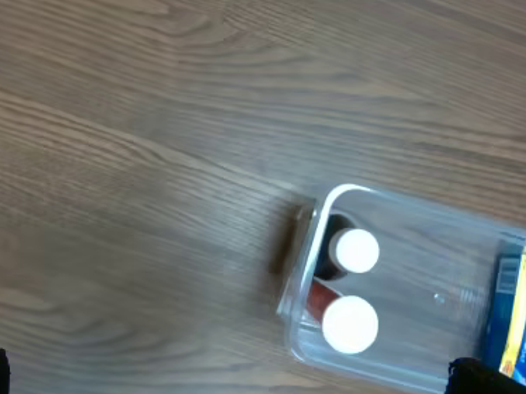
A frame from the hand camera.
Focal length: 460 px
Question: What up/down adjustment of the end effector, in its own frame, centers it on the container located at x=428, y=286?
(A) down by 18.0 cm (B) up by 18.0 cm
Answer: A

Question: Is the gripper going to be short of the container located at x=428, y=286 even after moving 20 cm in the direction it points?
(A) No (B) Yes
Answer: B

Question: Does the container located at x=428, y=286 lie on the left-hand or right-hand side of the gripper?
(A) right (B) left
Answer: A

